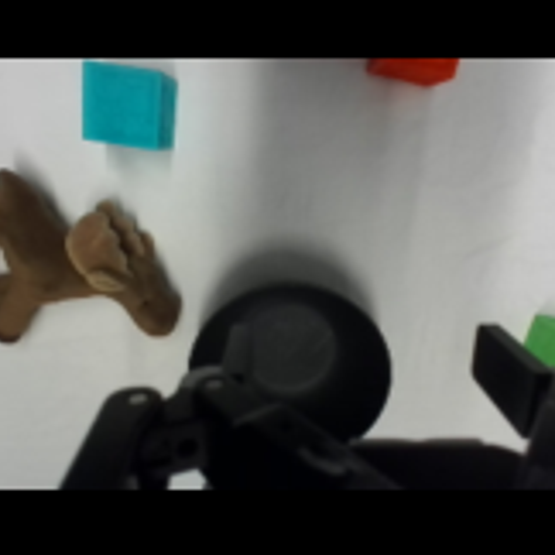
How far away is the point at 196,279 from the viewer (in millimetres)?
399

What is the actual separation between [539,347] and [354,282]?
18.8 centimetres

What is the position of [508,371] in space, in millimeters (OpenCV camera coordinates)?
(72, 29, 126)

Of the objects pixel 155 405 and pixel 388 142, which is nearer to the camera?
pixel 155 405

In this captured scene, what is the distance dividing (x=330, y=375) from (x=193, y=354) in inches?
5.42

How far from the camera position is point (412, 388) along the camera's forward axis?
0.429 metres

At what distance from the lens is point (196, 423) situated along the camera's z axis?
101 mm

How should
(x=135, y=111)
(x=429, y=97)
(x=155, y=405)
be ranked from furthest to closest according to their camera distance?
(x=429, y=97), (x=135, y=111), (x=155, y=405)

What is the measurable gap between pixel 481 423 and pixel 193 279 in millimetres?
341

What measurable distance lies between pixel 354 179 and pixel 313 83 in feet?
0.287

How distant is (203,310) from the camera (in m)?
0.408

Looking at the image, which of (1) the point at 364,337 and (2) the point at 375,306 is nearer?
(1) the point at 364,337

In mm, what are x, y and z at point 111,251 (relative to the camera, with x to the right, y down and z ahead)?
(-135, -21, 343)

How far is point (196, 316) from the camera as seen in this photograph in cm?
41.0

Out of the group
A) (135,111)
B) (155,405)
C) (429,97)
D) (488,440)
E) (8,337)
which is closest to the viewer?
(155,405)

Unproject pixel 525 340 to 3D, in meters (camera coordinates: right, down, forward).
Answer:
(0.251, 0.064, 0.409)

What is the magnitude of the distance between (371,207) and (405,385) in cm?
19.1

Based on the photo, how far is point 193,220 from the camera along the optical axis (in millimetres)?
384

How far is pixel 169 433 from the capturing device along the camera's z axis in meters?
0.099

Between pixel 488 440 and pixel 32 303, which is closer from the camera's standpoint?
pixel 32 303

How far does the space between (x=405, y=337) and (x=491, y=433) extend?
6.10 inches

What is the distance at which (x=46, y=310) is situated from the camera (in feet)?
1.351

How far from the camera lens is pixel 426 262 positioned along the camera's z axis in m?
0.390
